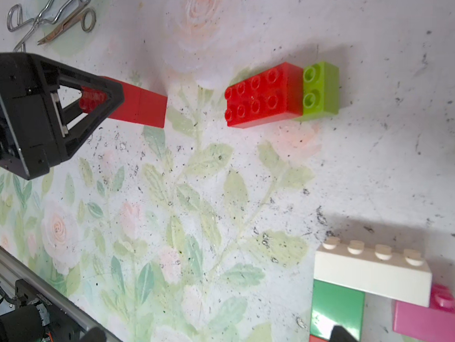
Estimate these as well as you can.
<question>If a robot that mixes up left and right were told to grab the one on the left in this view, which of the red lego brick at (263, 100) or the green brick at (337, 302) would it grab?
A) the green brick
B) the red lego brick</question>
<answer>A</answer>
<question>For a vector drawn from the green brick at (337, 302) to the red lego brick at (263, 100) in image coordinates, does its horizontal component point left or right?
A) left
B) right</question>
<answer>A</answer>
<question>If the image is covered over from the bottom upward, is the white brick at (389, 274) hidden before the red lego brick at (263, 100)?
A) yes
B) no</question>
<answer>A</answer>
